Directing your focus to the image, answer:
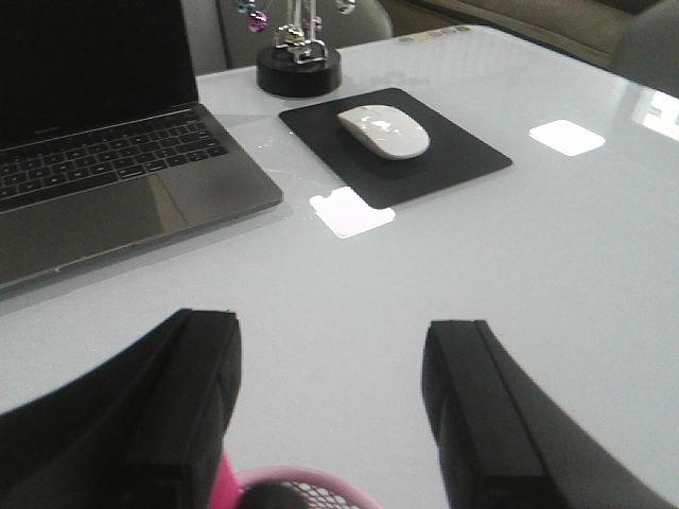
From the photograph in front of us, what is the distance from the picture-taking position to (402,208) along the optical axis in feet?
1.49

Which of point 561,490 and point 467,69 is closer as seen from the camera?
point 561,490

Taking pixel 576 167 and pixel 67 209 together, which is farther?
pixel 576 167

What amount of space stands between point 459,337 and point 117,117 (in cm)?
52.6

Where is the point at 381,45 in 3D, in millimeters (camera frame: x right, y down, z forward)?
(61, -278, 780)

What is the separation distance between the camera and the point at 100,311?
13.89 inches

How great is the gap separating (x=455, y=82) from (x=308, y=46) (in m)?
0.20

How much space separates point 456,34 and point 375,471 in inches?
28.56

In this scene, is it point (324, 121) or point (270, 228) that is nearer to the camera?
point (270, 228)

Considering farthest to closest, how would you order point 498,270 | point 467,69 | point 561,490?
1. point 467,69
2. point 498,270
3. point 561,490

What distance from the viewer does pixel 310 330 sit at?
1.131 feet

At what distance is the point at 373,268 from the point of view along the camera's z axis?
1.289 ft

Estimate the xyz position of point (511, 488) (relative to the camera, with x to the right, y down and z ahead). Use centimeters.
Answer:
(2.4, 3.6, 7.3)

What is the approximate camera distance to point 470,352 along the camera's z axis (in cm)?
10.1

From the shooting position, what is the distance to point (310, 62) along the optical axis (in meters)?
0.63

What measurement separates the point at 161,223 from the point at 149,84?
8.12 inches

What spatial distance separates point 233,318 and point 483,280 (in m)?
0.30

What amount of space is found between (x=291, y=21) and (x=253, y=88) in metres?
0.09

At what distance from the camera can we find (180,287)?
1.219 ft

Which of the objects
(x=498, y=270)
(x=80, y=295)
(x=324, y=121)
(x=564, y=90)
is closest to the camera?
(x=80, y=295)

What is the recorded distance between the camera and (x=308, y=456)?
0.912 ft

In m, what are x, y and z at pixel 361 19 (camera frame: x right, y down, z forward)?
(0.032, -0.329, 0.815)

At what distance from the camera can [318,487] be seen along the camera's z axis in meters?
0.17
